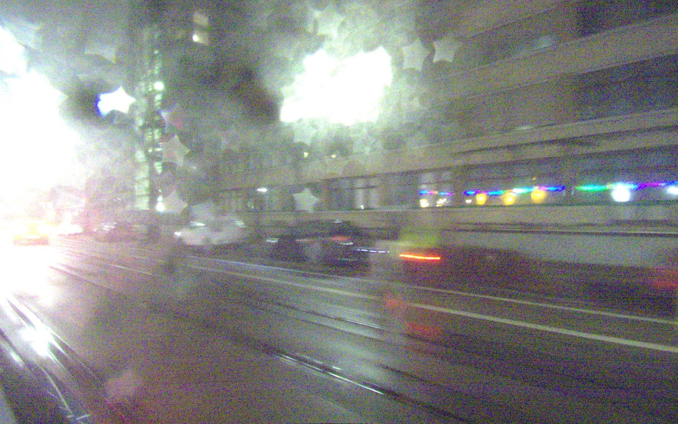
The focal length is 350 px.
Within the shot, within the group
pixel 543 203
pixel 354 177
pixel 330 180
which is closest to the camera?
pixel 543 203

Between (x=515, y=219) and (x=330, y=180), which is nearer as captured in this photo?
(x=515, y=219)

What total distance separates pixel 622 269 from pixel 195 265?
42.4 feet

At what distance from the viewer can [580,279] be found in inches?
325

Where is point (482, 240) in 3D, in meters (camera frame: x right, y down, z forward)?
(5.31, 1.03, 12.58)

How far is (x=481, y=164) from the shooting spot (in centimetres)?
2148

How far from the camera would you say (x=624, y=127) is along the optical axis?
1698 cm

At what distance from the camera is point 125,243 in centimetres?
2282

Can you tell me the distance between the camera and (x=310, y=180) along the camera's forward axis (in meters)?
30.9

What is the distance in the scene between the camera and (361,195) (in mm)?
28029

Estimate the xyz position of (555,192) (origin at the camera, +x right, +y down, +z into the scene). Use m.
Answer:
(12.11, -1.01, 19.26)

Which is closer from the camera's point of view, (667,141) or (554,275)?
(554,275)

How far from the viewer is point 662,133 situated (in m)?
16.1

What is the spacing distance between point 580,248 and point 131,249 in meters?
20.4

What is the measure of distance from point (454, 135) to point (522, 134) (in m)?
4.00

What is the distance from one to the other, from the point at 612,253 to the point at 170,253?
17.6 m

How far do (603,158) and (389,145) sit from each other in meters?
12.8

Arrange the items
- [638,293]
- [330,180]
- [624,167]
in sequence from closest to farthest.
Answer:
1. [638,293]
2. [624,167]
3. [330,180]

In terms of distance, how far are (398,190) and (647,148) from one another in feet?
44.9

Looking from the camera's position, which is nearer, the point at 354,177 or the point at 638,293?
the point at 638,293

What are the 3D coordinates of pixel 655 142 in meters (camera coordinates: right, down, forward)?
(14.82, -3.04, 16.22)

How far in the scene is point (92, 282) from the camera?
28.6ft

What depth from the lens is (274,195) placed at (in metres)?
34.6
